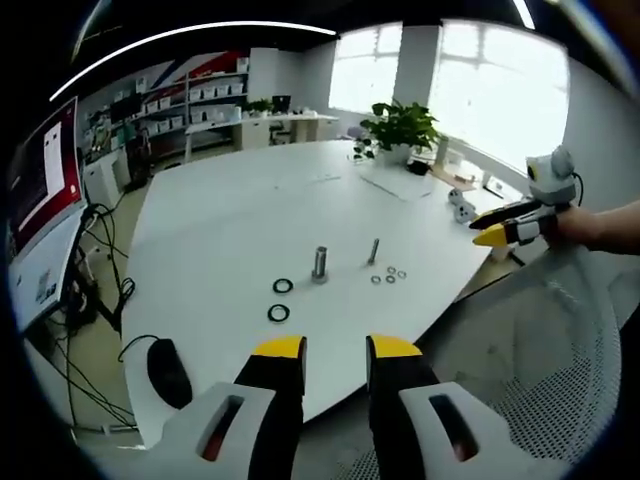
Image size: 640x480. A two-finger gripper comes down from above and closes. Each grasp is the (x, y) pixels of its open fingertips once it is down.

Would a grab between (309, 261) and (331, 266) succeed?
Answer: Yes

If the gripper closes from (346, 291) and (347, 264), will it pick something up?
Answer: No

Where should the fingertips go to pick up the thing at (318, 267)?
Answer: [[306, 262], [334, 265]]

